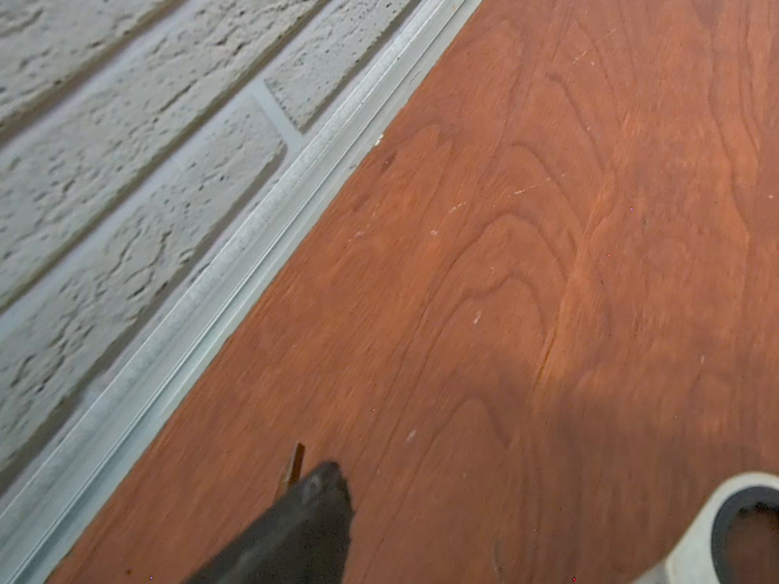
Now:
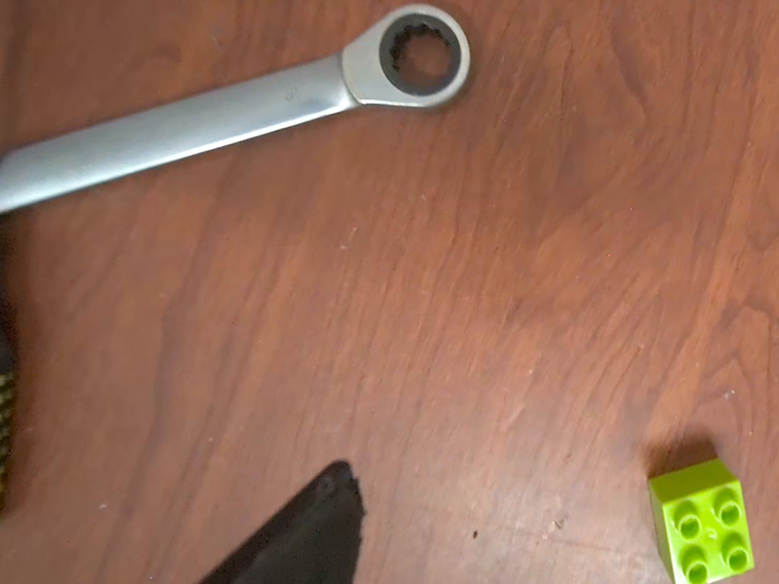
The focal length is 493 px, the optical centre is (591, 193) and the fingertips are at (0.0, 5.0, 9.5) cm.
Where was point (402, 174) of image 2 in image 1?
out of view
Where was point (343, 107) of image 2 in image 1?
out of view
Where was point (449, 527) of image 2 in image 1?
out of view
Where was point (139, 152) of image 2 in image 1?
out of view
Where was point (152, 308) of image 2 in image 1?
out of view
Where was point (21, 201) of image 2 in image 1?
out of view
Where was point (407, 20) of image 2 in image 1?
[739, 498]
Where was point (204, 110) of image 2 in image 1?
out of view
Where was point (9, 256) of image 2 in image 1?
out of view
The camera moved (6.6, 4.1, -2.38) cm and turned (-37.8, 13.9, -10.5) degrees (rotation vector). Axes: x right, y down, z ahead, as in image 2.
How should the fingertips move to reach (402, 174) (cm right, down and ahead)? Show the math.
In image 1: out of view, so can't triangulate
Estimated depth ≈ 19.3 cm
Right of the camera = (x − centre x) × depth / focal length = (402 − 591) × 19.3 / 493 = -7.4 cm
Down from the camera = (y − centre y) × depth / focal length = (174 − 193) × 19.3 / 493 = -0.7 cm
Offset = (right, down, depth) − fingertips = (-7.4, -0.7, 19.3) − (0.0, 5.0, 9.5) = (-7.4, -5.7, 9.8) cm
If I closed now, would that point be between the fingertips? no
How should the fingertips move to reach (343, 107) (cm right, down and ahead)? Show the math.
In image 1: out of view, so can't triangulate
Estimated depth ≈ 18.3 cm
Right of the camera ≈ -9.2 cm
Down from the camera ≈ -3.0 cm
Offset = (right, down, depth) − fingertips = (-9.2, -3.0, 18.3) − (0.0, 5.0, 9.5) = (-9.2, -8.0, 8.8) cm
If I closed now, would that point be between the fingertips? no
